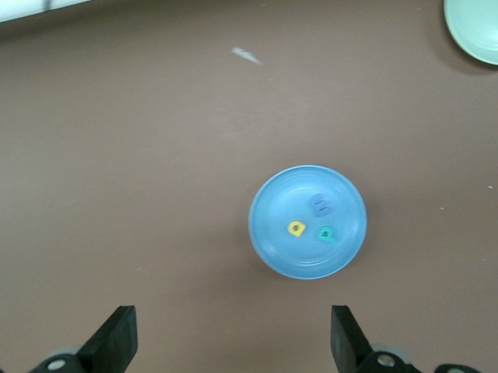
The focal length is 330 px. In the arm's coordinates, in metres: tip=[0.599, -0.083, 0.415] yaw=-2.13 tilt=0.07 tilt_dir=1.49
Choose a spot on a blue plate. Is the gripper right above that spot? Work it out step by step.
Blue plate: pixel (307, 212)
Where the gripper would land: (265, 195)
Error right in the picture ≈ 0.073 m
Error up in the picture ≈ -0.031 m
Picture right, in the arm's axes = (cos(yaw), sin(yaw)) = (cos(-2.13), sin(-2.13)) = (-0.531, -0.848)
Picture up, in the arm's axes = (-sin(yaw), cos(yaw)) = (0.848, -0.531)
Move = error right × picture right + error up × picture up = 0.073 × (-0.531, -0.848) + (-0.031) × (0.848, -0.531) = (-0.065, -0.045) m
New position = tip + move = (0.599, -0.083) + (-0.065, -0.045) = (0.534, -0.128) m
Distance to move = √((-0.065)² + (-0.045)²) = 0.079 m
Lined up (within 0.02 m)? 0.079 ≥ 0.02, so no
